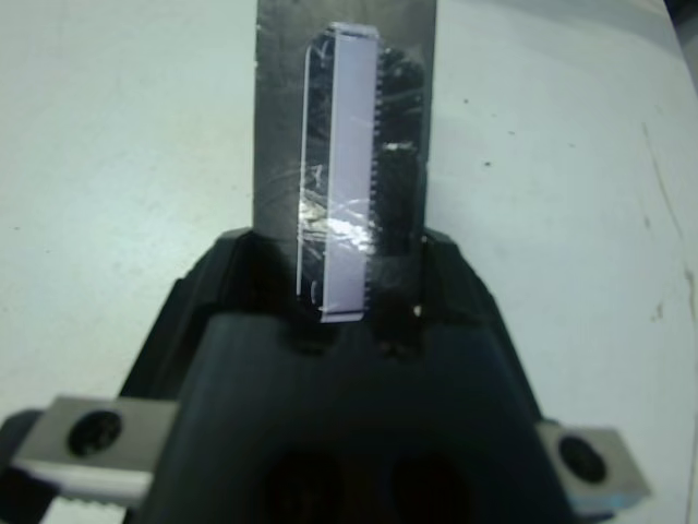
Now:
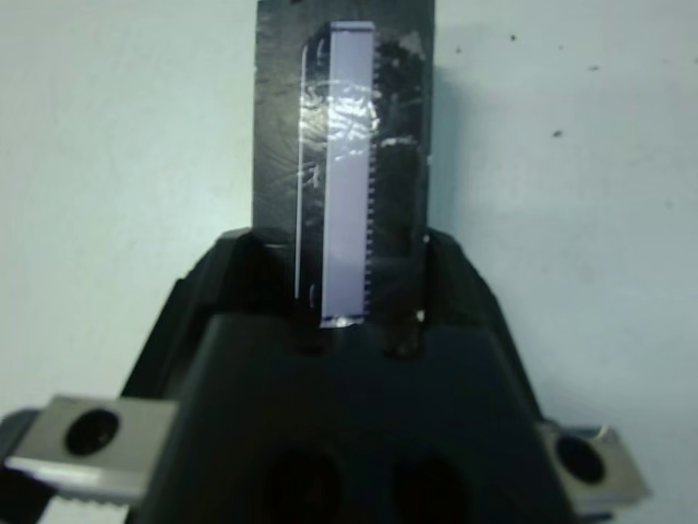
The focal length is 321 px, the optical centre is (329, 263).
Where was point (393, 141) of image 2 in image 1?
moved
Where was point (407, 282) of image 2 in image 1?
moved
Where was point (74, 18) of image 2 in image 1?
out of view
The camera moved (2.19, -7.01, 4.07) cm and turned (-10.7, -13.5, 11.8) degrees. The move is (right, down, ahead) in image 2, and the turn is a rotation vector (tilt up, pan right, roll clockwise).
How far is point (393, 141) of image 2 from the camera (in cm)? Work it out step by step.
Same point in image 1: it moved, so can't triangulate
Depth: about 9.1 cm
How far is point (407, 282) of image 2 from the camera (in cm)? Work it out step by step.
Same point in image 1: it moved, so can't triangulate
Depth: about 9.2 cm
